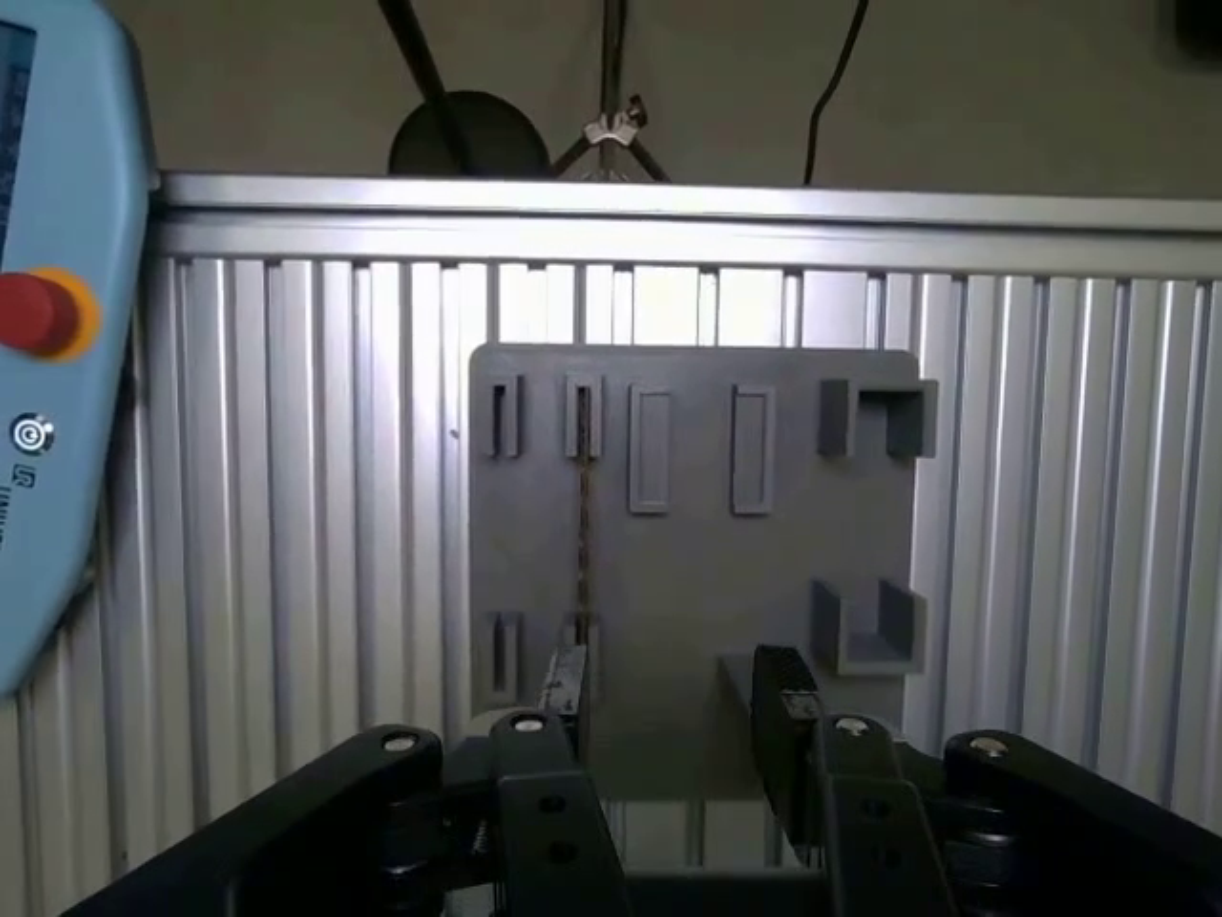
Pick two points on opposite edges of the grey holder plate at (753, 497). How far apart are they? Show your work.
True span ≈ 21.3 cm
Edge pixels: (702, 350), (702, 795)
Apparent span = 795 - 350 = 445 px
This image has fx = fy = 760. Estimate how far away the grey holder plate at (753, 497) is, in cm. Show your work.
Distance = focal length * true span / apparent span = 760 * 21.3 / 445 = 36.4 cm
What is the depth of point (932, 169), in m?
1.14
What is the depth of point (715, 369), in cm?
34.1
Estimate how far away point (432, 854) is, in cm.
10.1
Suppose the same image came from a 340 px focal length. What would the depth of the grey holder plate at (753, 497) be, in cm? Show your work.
Distance = focal length * true span / apparent span = 340 * 21.3 / 445 = 16.3 cm
